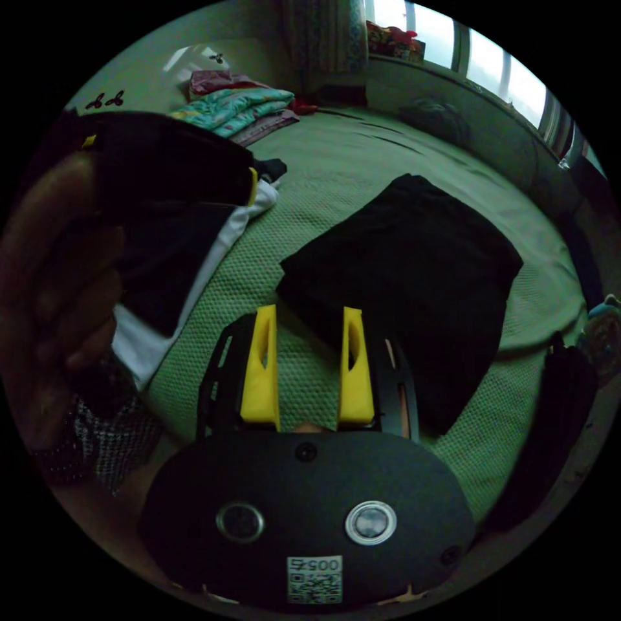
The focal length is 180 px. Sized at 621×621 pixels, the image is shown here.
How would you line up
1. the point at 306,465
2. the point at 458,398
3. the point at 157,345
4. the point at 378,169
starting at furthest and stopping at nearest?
the point at 378,169, the point at 157,345, the point at 458,398, the point at 306,465

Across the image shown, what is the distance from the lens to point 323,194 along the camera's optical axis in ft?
0.927

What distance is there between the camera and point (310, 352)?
20.5 cm

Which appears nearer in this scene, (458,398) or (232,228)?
(458,398)

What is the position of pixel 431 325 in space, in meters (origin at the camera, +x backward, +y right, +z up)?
(-0.189, 0.143, -0.012)

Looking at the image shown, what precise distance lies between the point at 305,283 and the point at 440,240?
21.7cm

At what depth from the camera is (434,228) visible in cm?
22.8

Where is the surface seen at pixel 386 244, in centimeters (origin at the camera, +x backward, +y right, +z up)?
(-22.4, 10.1, 9.7)

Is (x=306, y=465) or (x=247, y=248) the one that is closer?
(x=306, y=465)

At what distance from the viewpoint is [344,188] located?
0.291 metres

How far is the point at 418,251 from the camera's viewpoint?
0.717 ft

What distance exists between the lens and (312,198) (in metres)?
0.278

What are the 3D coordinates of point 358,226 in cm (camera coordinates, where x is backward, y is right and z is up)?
(-23.4, 6.5, 12.6)

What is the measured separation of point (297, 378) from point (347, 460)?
15.9 cm

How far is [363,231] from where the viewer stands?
22.8cm

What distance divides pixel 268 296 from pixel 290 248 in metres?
0.075

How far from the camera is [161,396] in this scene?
19.7 centimetres

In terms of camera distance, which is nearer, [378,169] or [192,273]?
[192,273]

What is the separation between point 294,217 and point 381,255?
0.148 m

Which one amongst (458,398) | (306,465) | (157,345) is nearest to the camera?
(306,465)

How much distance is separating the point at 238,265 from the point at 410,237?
24.9 cm

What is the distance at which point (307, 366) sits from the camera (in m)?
0.201

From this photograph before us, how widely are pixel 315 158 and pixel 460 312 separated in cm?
46.3
